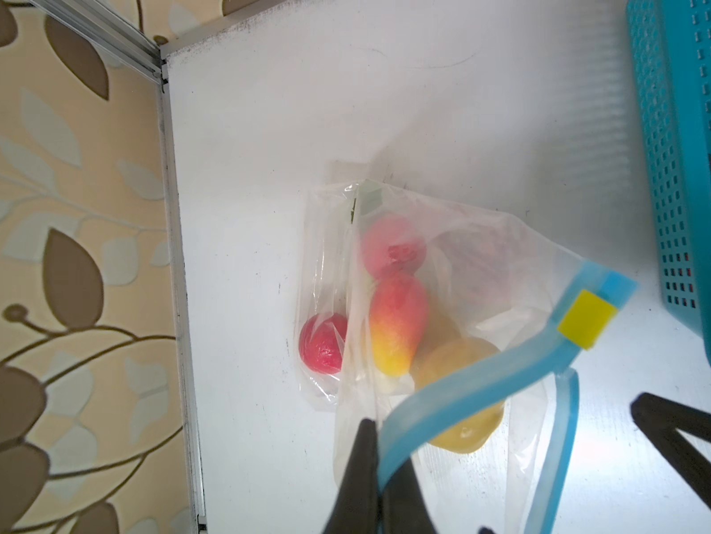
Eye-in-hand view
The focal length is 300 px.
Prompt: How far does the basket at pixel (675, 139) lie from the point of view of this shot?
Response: 16.9 centimeters

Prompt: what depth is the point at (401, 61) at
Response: 33.6 centimeters

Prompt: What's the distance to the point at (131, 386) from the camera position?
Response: 42.1 centimeters

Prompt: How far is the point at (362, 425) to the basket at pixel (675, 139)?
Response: 24.5 centimeters

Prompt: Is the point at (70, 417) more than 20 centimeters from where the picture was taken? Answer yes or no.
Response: Yes

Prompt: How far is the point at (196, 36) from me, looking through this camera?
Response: 46.0 centimeters

